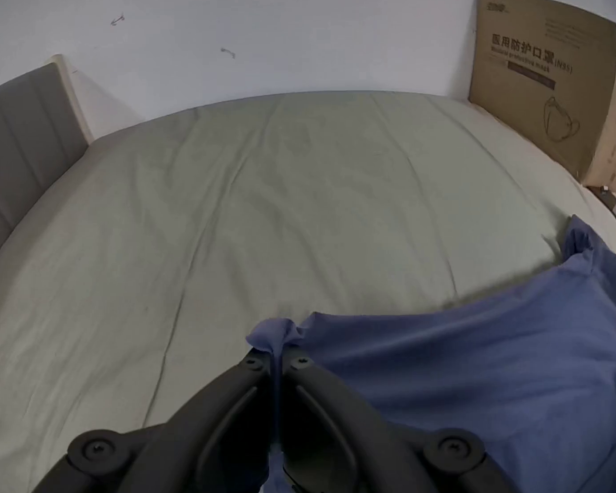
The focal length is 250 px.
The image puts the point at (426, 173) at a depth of 14.1in.
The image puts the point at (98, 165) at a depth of 18.2in.
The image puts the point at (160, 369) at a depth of 6.6in.
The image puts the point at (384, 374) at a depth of 6.9in.
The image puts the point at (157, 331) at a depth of 7.5in.
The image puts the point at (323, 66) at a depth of 27.4in.
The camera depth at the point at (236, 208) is 11.9in.
